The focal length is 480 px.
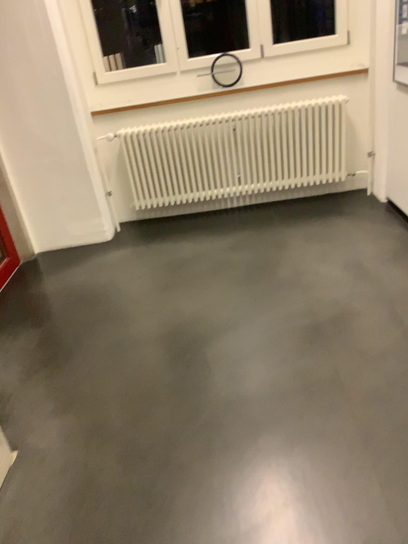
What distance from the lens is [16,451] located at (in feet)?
6.00

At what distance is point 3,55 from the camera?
9.55 feet

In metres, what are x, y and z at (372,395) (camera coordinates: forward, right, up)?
(1.83, 0.64, -0.47)

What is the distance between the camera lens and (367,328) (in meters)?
2.21

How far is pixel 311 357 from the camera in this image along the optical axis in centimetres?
209

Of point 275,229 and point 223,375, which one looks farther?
point 275,229

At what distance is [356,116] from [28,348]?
2760mm

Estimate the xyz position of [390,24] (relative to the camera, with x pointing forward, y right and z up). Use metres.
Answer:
(2.78, 1.09, 1.45)

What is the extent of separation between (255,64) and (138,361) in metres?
2.36

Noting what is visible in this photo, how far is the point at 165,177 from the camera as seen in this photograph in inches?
140

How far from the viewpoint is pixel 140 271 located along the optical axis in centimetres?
304

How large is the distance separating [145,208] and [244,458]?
8.08 feet

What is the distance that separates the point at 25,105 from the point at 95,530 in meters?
2.58

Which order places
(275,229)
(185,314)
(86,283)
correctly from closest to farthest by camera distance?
(185,314) < (86,283) < (275,229)

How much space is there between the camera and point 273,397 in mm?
1900

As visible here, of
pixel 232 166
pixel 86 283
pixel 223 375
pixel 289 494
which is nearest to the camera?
pixel 289 494

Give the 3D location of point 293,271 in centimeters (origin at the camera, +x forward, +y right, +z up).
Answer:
(276, 52, 0)

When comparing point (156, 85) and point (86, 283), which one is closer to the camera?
point (86, 283)

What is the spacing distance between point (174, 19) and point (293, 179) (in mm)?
1424

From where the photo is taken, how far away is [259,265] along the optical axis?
9.49 ft

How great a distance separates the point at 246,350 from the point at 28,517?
109cm

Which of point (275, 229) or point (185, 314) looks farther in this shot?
point (275, 229)

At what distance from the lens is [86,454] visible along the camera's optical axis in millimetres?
1771
